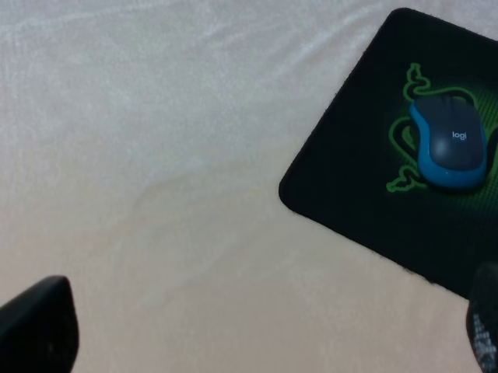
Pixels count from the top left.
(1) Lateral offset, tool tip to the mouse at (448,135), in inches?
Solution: It comes to 6.0 in right.
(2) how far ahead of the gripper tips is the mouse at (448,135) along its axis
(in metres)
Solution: I'd say 0.257 m.
